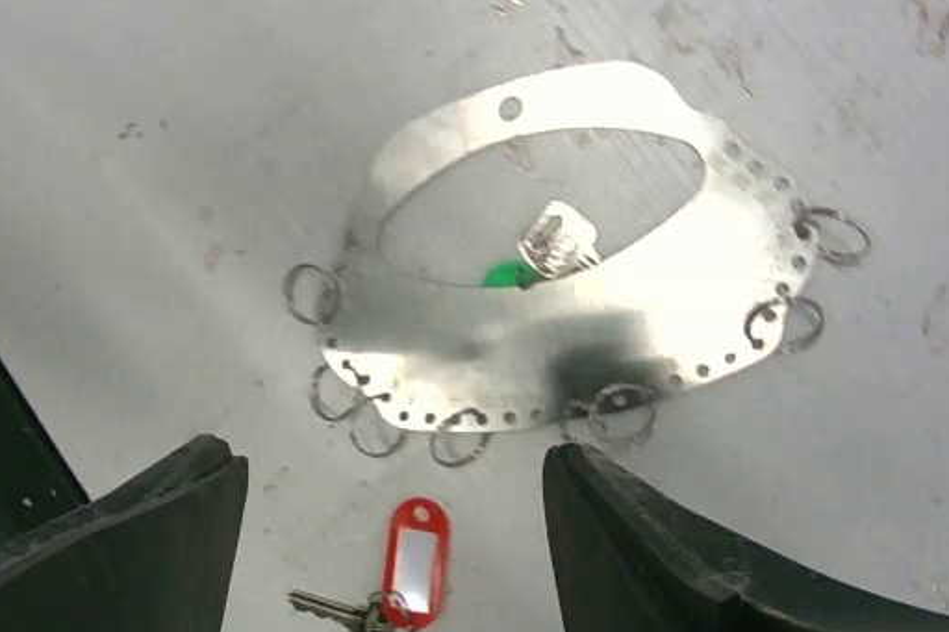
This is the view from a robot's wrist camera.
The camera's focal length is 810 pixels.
Input: How far in the gripper's pointing direction does the red tag at (416,562) lie beyond the fingertips (inches)?
Output: 2.0 inches
Input: Is the fingertip distance to the silver key at (558,241) shorter than 10 inches?
Output: yes
Input: How far forward along the tool axis does the green tag at (493,273) sit relative to the gripper's fingertips (inches)?
Output: 4.9 inches
Input: Estimate how far the green tag at (493,273) sits to the left or right of the gripper tips. Measure in inches.
Output: right by 1.4 inches
